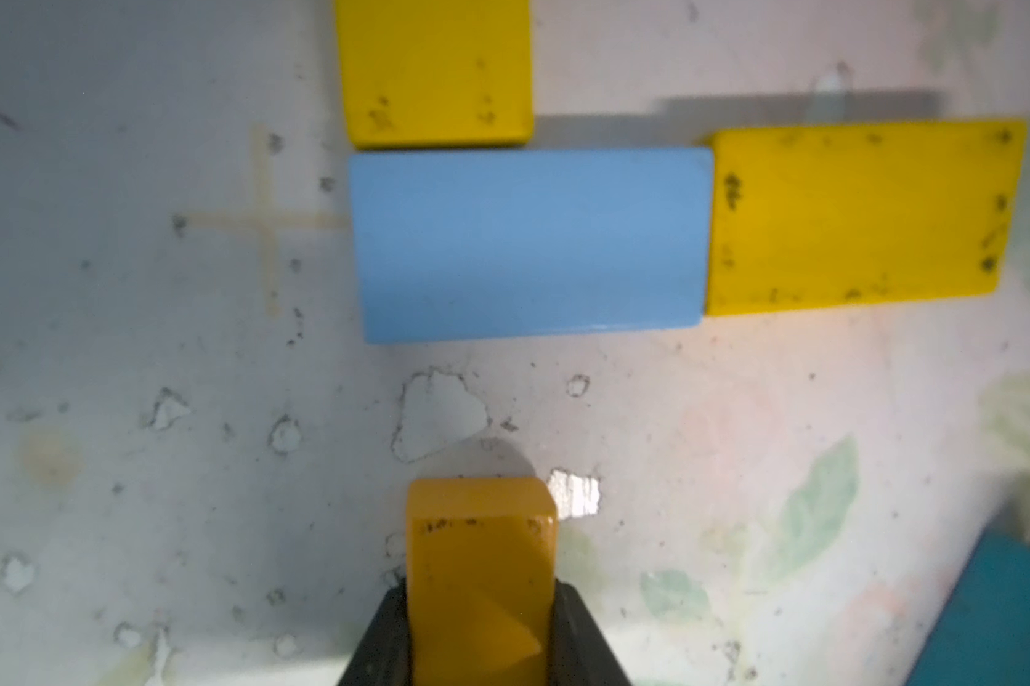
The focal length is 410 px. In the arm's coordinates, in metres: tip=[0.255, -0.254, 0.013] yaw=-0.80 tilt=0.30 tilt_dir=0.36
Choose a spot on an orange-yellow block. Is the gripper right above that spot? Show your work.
Orange-yellow block: at (482, 524)
Going straight down, the gripper lands at: (480, 589)
Offset right in the image ≈ -0.001 m
Offset up in the image ≈ 0.025 m
Image right, in the arm's axes = (cos(yaw), sin(yaw)) = (cos(-0.80), sin(-0.80)) = (0.697, -0.717)
Image up, in the arm's axes = (-sin(yaw), cos(yaw)) = (0.717, 0.697)
Move = offset right × image right + offset up × image up = -0.001 × (0.697, -0.717) + 0.025 × (0.717, 0.697) = (0.017, 0.018) m
New position = tip + move = (0.255, -0.254) + (0.017, 0.018) = (0.272, -0.236) m
Distance to move = √(0.017² + 0.018²) = 0.025 m
Lined up (within 0.02 m)? 0.025 ≥ 0.02, so no
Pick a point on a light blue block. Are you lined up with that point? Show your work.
Light blue block: at (506, 242)
Going straight down, the gripper lands at: (480, 589)
Offset right in the image ≈ 0.002 m
Offset up in the image ≈ 0.071 m
Image right, in the arm's axes = (cos(yaw), sin(yaw)) = (cos(-0.80), sin(-0.80)) = (0.697, -0.717)
Image up, in the arm's axes = (-sin(yaw), cos(yaw)) = (0.717, 0.697)
Move = offset right × image right + offset up × image up = 0.002 × (0.697, -0.717) + 0.071 × (0.717, 0.697) = (0.052, 0.048) m
New position = tip + move = (0.255, -0.254) + (0.052, 0.048) = (0.307, -0.206) m
Distance to move = √(0.052² + 0.048²) = 0.071 m
Lined up (within 0.02 m)? 0.071 ≥ 0.02, so no
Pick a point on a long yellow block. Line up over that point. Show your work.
Long yellow block: at (432, 21)
Going straight down, the gripper lands at: (480, 589)
Offset right in the image ≈ -0.009 m
Offset up in the image ≈ 0.100 m
Image right, in the arm's axes = (cos(yaw), sin(yaw)) = (cos(-0.80), sin(-0.80)) = (0.697, -0.717)
Image up, in the arm's axes = (-sin(yaw), cos(yaw)) = (0.717, 0.697)
Move = offset right × image right + offset up × image up = -0.009 × (0.697, -0.717) + 0.100 × (0.717, 0.697) = (0.065, 0.076) m
New position = tip + move = (0.255, -0.254) + (0.065, 0.076) = (0.320, -0.178) m
Distance to move = √(0.065² + 0.076²) = 0.100 m
Lined up before moving (within 0.02 m)? 0.100 ≥ 0.02, so no
